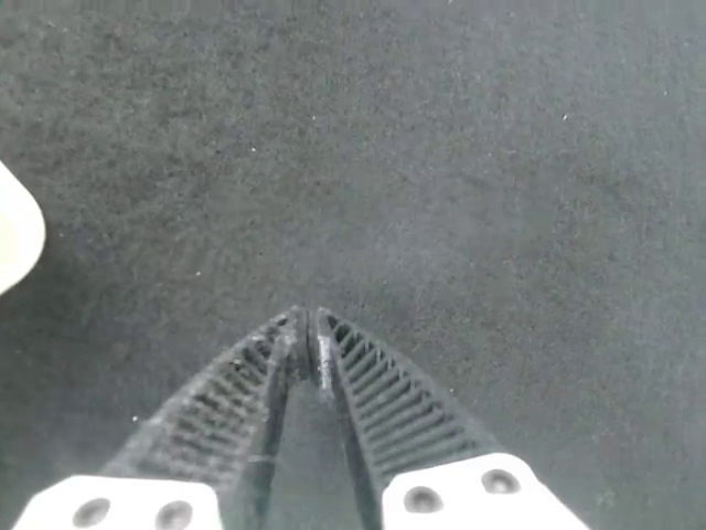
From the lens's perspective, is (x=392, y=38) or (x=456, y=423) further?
(x=392, y=38)

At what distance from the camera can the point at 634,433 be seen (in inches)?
6.79

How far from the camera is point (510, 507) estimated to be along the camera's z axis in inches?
2.87

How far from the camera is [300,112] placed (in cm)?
16.8

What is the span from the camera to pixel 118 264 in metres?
0.150

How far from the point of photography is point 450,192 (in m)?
0.173

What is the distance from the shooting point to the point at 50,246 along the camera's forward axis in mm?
147

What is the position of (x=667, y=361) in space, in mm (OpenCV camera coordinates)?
(114, 37, 179)

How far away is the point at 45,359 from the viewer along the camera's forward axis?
0.143 meters

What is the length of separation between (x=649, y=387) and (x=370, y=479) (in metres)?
0.141

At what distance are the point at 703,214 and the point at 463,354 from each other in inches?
4.38

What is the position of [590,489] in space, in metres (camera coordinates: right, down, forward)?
(0.081, 0.077, 0.166)

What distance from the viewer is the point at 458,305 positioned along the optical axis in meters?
0.168

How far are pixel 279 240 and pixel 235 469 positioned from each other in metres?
0.091

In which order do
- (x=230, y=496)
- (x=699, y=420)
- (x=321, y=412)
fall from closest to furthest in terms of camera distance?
(x=230, y=496) < (x=321, y=412) < (x=699, y=420)

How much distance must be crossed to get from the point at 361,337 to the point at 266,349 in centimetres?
2.2

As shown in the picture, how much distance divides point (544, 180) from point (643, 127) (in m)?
0.049

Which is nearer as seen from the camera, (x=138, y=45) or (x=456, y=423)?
(x=456, y=423)

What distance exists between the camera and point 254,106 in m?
0.165

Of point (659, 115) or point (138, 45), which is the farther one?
point (659, 115)

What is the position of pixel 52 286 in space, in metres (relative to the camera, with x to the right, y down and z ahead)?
(-0.085, 0.008, 0.146)

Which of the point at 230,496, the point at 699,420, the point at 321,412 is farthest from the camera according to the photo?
the point at 699,420

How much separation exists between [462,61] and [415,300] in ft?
0.292
